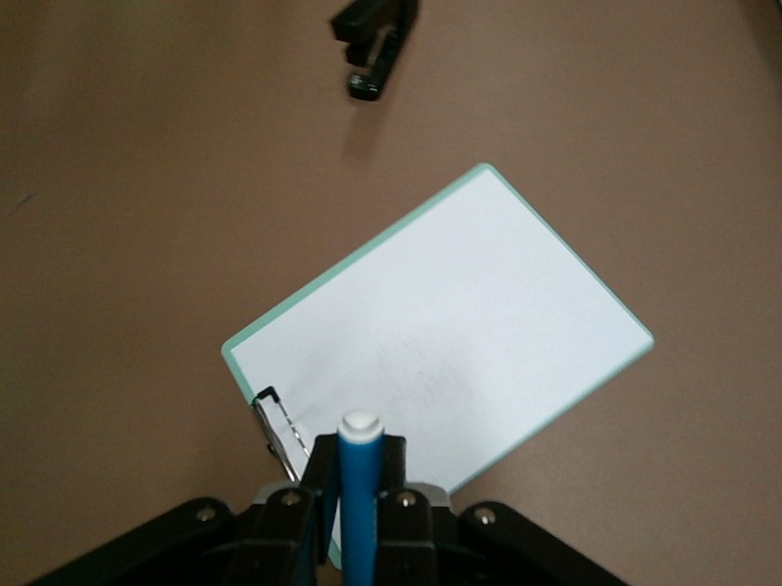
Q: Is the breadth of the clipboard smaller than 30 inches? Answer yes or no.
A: yes
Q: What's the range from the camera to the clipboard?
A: 16.0 inches
